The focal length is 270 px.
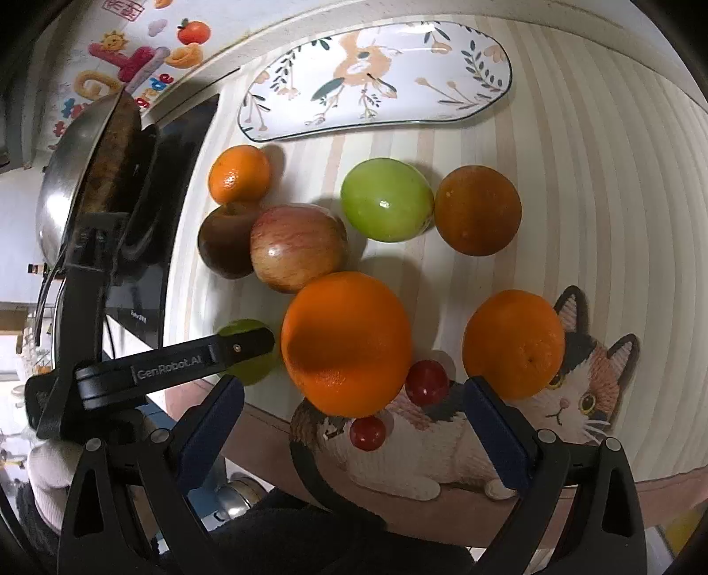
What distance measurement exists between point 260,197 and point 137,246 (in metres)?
0.286

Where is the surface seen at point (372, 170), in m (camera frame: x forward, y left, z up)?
(0.147, -0.011, 0.076)

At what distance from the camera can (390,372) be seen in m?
0.137

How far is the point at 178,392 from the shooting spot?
0.942 feet

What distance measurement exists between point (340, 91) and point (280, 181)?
0.110 meters

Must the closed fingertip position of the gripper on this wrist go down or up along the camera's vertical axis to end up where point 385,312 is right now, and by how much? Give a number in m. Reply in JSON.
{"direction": "up", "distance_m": 0.030}

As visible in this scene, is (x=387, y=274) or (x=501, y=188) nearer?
(x=501, y=188)

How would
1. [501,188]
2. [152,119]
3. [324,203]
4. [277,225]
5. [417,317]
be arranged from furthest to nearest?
[152,119] > [324,203] > [417,317] > [277,225] > [501,188]

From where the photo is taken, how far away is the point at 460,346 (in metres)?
0.170

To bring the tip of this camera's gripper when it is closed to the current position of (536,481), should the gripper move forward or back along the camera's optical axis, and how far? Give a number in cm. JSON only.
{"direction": "back", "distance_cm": 8.2}

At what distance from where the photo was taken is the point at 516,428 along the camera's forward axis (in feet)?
0.233

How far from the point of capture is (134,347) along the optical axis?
1.134 feet

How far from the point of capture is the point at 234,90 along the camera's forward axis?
0.284 metres

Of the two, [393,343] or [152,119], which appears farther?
[152,119]

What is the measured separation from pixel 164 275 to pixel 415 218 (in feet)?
1.073

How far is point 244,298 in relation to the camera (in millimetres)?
242

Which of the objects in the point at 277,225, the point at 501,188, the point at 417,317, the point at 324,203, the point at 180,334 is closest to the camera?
the point at 501,188

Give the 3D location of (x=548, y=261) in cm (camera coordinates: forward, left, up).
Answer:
(14.8, -13.1, 2.6)

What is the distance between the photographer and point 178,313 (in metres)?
0.288

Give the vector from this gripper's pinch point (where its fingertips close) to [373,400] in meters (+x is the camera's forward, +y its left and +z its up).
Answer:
(0.009, -0.010, -0.017)

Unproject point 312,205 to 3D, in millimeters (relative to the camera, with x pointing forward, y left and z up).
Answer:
(168, 27, 62)

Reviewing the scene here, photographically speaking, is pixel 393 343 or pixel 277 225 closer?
pixel 393 343

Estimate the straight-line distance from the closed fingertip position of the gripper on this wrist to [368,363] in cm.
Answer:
0.9

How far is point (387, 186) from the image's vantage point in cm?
14.4

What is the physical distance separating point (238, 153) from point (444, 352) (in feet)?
0.767

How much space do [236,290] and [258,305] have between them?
0.033m

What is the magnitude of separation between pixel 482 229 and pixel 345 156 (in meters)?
0.140
